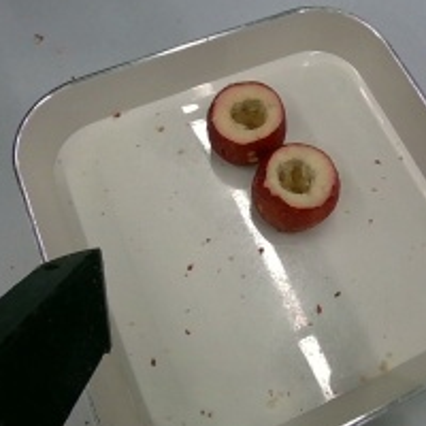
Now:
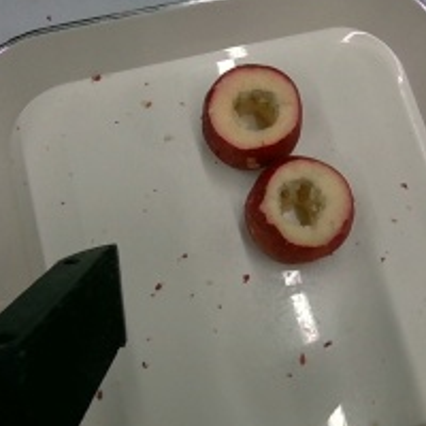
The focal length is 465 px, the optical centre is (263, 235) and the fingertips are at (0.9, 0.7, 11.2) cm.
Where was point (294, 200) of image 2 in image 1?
[289, 181]
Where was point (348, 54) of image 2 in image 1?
[314, 70]
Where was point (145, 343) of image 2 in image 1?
[186, 315]
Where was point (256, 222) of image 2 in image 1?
[262, 198]
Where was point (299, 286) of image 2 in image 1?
[305, 251]
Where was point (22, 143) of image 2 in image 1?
[64, 172]
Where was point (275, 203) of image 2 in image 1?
[275, 180]
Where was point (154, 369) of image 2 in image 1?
[196, 335]
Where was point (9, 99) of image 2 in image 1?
[51, 139]
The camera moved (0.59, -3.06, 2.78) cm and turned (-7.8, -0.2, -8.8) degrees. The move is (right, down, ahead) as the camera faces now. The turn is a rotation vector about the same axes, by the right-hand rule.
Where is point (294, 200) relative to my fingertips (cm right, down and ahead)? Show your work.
In image 1: (289, 181)
Lens distortion: small
Corrected for the turn = (289, 181) rotated by (7.8, 0.2, 8.8) degrees = (304, 121)
Parallax in y = 121 − 200 = -79 px
Pixels from centre = 121 − 235 = -114 px
Depth = (focal length × move down − pixels from centre × move ahead) / parallax = (465 × (-3.06) − (-114) × 2.78) / (-79) = (-1422.9 − (-316.92)) / (-79) = -1105.98 / (-79) = 14.0 cm
Right of the camera = (x − centre x) × depth / focal length = (294 − 263) × 14.0 / 465 = 0.9 cm
Down from the camera = (y − centre y) × depth / focal length = (200 − 235) × 14.0 / 465 = -1.1 cm
From the fingertips = (right, down, depth) − fingertips = (0.9, -1.1, 14.0) − (0.9, 0.7, 11.2) = (0.0, -1.8, 2.8) cm
Would the fingertips close on that exact spot? no
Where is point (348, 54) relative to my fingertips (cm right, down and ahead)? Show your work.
In image 1: (314, 70)
Lens distortion: small
Corrected for the turn = (314, 70) rotated by (7.8, 0.2, 8.8) degrees = (350, 6)
Parallax in y = 6 − 54 = -48 px
Pixels from centre = 6 − 235 = -229 px
Depth = (focal length × move down − pixels from centre × move ahead) / parallax = (465 × (-3.06) − (-229) × 2.78) / (-48) = (-1422.9 − (-636.62)) / (-48) = -786.28 / (-48) = 16.4 cm
Right of the camera = (x − centre x) × depth / focal length = (348 − 263) × 16.4 / 465 = 3.0 cm
Down from the camera = (y − centre y) × depth / focal length = (54 − 235) × 16.4 / 465 = -6.4 cm
From the fingertips = (right, down, depth) − fingertips = (3.0, -6.4, 16.4) − (0.9, 0.7, 11.2) = (2.1, -7.1, 5.2) cm
Would the fingertips close on that exact spot? no
